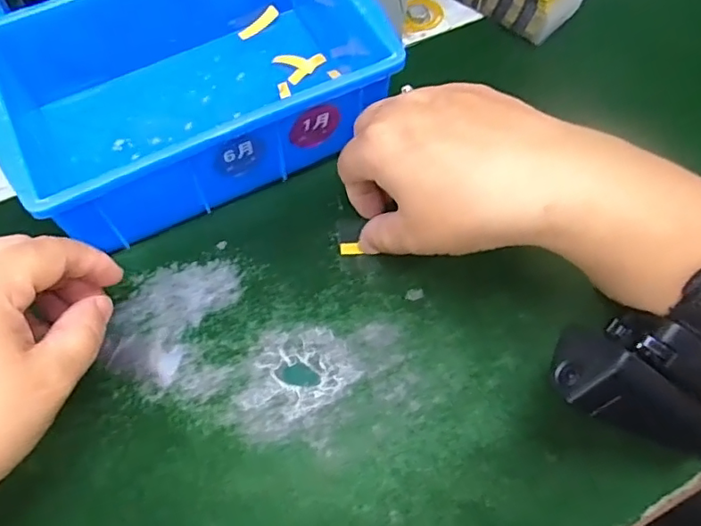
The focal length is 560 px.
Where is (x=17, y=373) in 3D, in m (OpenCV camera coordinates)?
(-0.116, 0.039, 0.189)

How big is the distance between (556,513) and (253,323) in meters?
0.16

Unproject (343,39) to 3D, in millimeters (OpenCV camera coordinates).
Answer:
(-5, -143, 358)

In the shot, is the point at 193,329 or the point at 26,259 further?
the point at 193,329

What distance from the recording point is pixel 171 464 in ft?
0.81

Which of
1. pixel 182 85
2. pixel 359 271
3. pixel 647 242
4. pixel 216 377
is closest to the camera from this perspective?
pixel 647 242

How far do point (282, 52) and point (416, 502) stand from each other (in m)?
0.28

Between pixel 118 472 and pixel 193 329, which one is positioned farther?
pixel 193 329

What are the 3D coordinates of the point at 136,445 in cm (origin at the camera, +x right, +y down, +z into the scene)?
(-9.8, 8.3, 25.1)

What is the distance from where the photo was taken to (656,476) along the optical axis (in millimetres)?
255

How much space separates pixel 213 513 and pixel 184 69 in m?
0.26

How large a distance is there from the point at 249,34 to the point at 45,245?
0.21 meters

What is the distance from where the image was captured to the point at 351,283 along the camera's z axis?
0.29 metres

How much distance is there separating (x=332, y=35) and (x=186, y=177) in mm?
150

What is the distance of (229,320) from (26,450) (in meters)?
0.11

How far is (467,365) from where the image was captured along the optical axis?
27.5 centimetres

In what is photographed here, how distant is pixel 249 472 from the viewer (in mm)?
247

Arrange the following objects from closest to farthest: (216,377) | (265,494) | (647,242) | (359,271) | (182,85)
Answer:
(647,242) < (265,494) < (216,377) < (359,271) < (182,85)

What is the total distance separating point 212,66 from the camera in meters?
0.35

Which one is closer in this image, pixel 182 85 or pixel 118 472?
pixel 118 472

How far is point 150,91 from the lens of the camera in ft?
1.13

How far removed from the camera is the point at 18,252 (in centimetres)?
20.4

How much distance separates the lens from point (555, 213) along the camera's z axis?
0.20m
